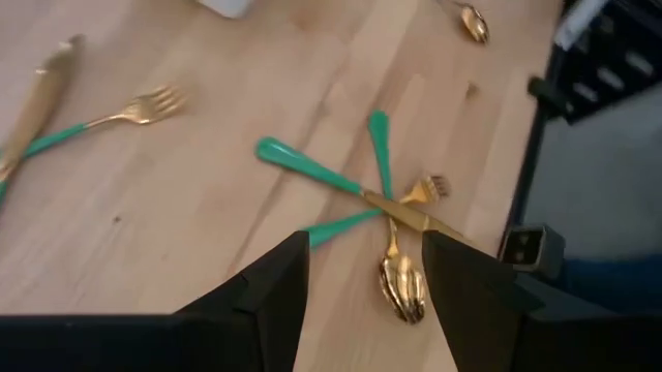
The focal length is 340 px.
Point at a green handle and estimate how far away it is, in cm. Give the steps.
Position in the image: (274, 151)
Edges: (256, 145), (346, 177)
Size in pixels = √((346 − 256)² + (177 − 145)²) = 96 px
Real size ≈ 8.6 cm
Depth = focal length × real size ÷ size in pixels = 340 × 8.6 ÷ 96 = 30.5 cm
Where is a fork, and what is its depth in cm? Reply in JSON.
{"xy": [157, 104], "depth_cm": 28.0}
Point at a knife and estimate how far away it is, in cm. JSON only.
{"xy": [56, 70], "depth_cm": 26.5}
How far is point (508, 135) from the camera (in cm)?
38.4
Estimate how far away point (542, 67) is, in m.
0.432
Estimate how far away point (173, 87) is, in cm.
28.9
